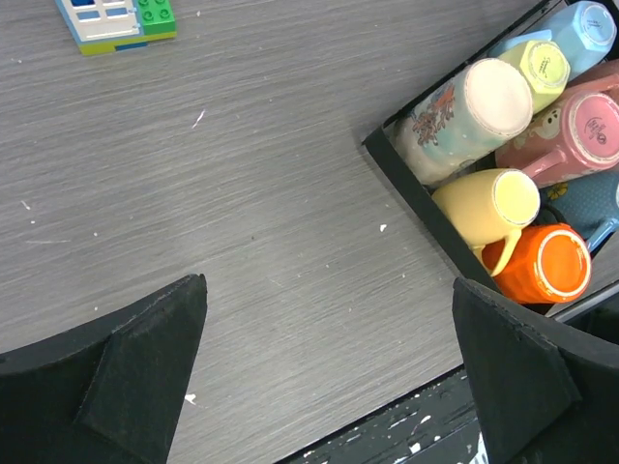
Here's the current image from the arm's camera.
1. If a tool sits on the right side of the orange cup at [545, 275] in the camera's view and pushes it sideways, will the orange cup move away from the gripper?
no
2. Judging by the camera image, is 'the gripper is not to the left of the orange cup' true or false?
false
